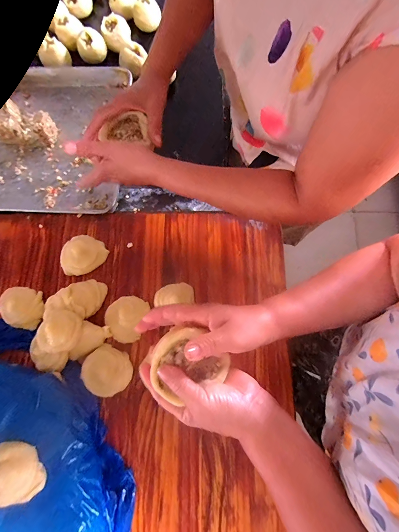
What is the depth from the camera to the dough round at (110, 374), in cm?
48.2
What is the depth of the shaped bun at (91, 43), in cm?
70.0
